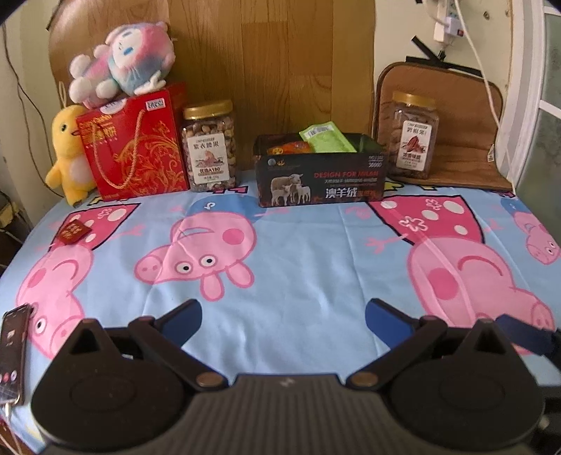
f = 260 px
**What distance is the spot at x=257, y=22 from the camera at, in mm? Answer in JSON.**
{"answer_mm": 356}

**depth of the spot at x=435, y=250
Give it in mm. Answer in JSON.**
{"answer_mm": 296}

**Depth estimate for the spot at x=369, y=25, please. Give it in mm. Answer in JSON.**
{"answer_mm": 359}

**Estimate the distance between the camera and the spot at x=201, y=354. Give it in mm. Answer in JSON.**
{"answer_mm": 208}

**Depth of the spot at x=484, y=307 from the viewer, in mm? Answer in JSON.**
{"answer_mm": 226}

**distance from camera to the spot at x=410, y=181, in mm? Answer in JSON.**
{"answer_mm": 440}

